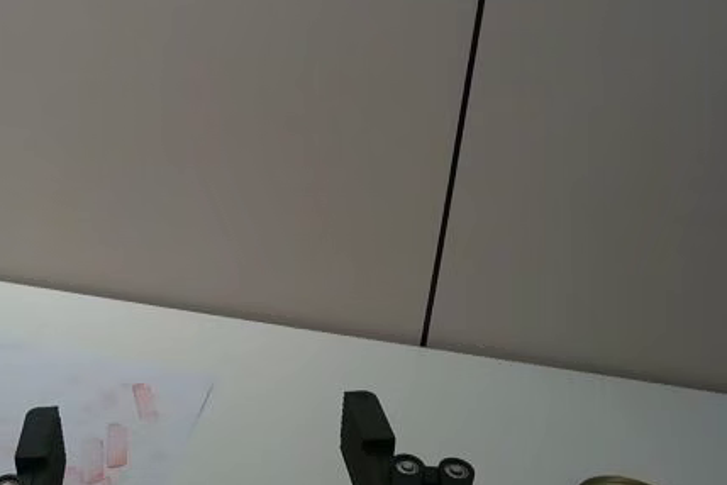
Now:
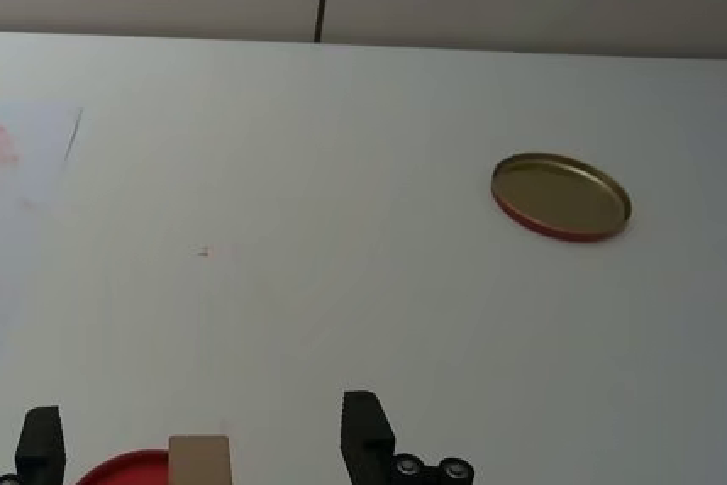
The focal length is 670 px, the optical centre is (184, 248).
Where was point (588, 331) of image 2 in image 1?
out of view
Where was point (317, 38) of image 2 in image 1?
[423, 340]
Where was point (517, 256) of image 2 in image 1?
out of view
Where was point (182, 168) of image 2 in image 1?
[290, 444]
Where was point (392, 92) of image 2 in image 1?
[486, 400]
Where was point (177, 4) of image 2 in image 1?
[302, 302]
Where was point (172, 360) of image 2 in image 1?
out of view
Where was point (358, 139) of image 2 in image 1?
[450, 440]
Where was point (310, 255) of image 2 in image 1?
out of view
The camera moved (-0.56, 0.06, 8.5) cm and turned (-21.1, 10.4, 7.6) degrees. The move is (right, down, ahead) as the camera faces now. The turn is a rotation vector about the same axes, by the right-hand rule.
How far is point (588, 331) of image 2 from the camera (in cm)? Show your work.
Match in image 1: out of view, so can't triangulate
Depth ≈ 28.8 cm
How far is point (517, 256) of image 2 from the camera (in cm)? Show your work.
Match in image 1: out of view, so can't triangulate
Depth ≈ 32.1 cm
